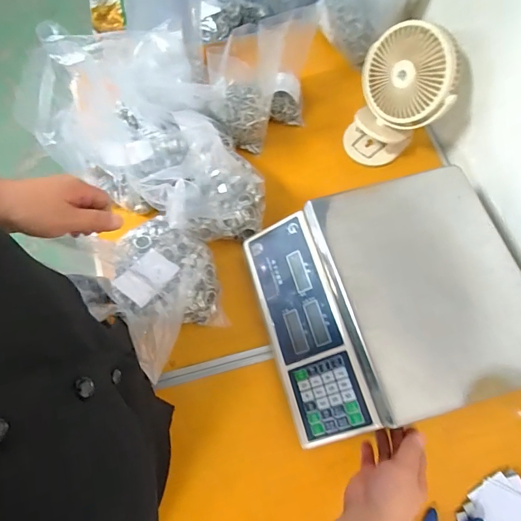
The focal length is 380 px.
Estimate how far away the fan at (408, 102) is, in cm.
59.2
